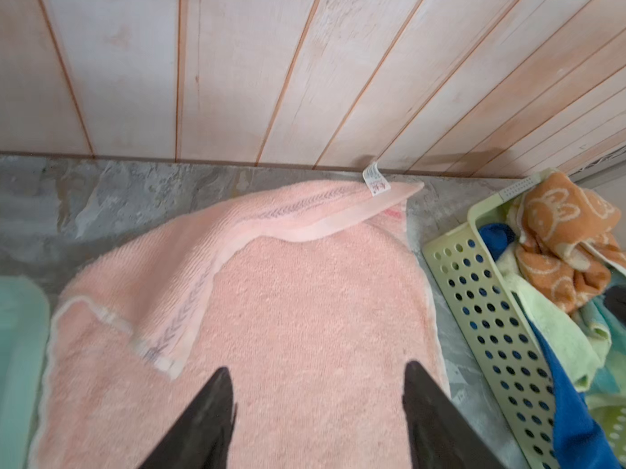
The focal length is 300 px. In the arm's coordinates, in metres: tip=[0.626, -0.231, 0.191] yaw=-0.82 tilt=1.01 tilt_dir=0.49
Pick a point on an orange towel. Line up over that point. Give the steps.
Orange towel: pixel (565, 220)
Where the gripper would land: (230, 381)
Gap right in the image ≈ 0.328 m
Gap up in the image ≈ 0.143 m
Image right, in the arm's axes = (cos(yaw), sin(yaw)) = (cos(-0.82), sin(-0.82)) = (0.682, -0.731)
Image up, in the arm's axes = (-sin(yaw), cos(yaw)) = (0.731, 0.682)
Move = gap right · image right + gap up · image up = 0.328 · (0.682, -0.731) + 0.143 · (0.731, 0.682) = (0.328, -0.142) m
Goal = tip + move = (0.626, -0.231) + (0.328, -0.142) = (0.954, -0.373) m
Distance to move = √(0.328² + (-0.142)²) = 0.357 m
Lined up to begin with (within 0.02 m)? 0.357 ≥ 0.02, so no
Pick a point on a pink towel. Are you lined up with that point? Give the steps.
Pink towel: pixel (304, 307)
Where the gripper would land: (230, 381)
Gap right in the image ≈ 0.058 m
Gap up in the image ≈ 0.055 m
Image right, in the arm's axes = (cos(yaw), sin(yaw)) = (cos(-0.82), sin(-0.82)) = (0.682, -0.731)
Image up, in the arm's axes = (-sin(yaw), cos(yaw)) = (0.731, 0.682)
Move = gap right · image right + gap up · image up = 0.058 · (0.682, -0.731) + 0.055 · (0.731, 0.682) = (0.080, -0.005) m
Goal = tip + move = (0.626, -0.231) + (0.080, -0.005) = (0.706, -0.236) m
Distance to move = √(0.080² + (-0.005)²) = 0.080 m
Lined up (within 0.02 m)? 0.080 ≥ 0.02, so no
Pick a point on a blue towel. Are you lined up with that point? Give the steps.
Blue towel: pixel (583, 451)
Where the gripper would land: (230, 381)
Gap right in the image ≈ 0.259 m
Gap up in the image ≈ -0.046 m
Image right, in the arm's axes = (cos(yaw), sin(yaw)) = (cos(-0.82), sin(-0.82)) = (0.682, -0.731)
Image up, in the arm's axes = (-sin(yaw), cos(yaw)) = (0.731, 0.682)
Move = gap right · image right + gap up · image up = 0.259 · (0.682, -0.731) + (-0.046) · (0.731, 0.682) = (0.143, -0.221) m
Goal = tip + move = (0.626, -0.231) + (0.143, -0.221) = (0.769, -0.452) m
Distance to move = √(0.143² + (-0.221)²) = 0.263 m
Lined up (within 0.02 m)? 0.263 ≥ 0.02, so no
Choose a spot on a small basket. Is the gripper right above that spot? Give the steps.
Small basket: pixel (486, 310)
Where the gripper would land: (230, 381)
Gap right in the image ≈ 0.235 m
Gap up in the image ≈ 0.056 m
Image right, in the arm's axes = (cos(yaw), sin(yaw)) = (cos(-0.82), sin(-0.82)) = (0.682, -0.731)
Image up, in the arm's axes = (-sin(yaw), cos(yaw)) = (0.731, 0.682)
Move = gap right · image right + gap up · image up = 0.235 · (0.682, -0.731) + 0.056 · (0.731, 0.682) = (0.201, -0.134) m
Goal = tip + move = (0.626, -0.231) + (0.201, -0.134) = (0.827, -0.365) m
Distance to move = √(0.201² + (-0.134)²) = 0.242 m
Lined up (within 0.02 m)? 0.242 ≥ 0.02, so no
